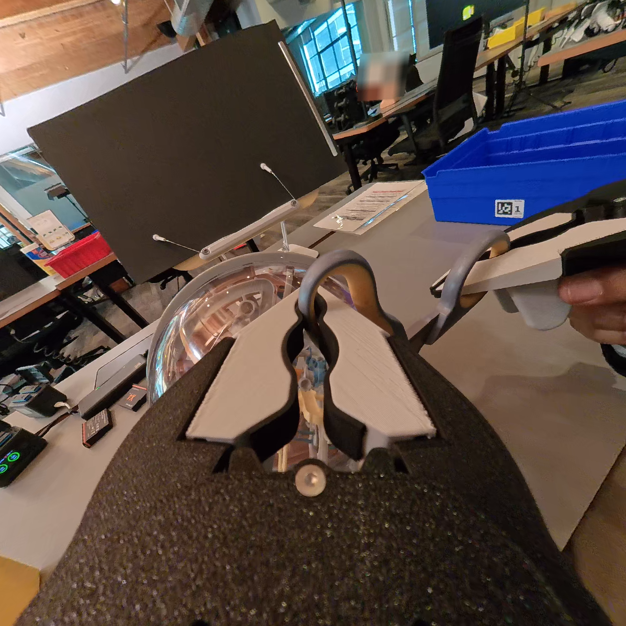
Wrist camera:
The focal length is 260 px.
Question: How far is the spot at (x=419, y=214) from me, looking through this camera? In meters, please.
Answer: 0.590 m.

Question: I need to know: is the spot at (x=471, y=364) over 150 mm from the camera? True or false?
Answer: True.

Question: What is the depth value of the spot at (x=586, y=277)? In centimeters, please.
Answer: 15.1 cm.

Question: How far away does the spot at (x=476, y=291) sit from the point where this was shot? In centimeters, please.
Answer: 16.7 cm.

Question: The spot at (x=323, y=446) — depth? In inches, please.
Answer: 6.0 in.

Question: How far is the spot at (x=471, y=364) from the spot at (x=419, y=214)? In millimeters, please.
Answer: 418 mm.

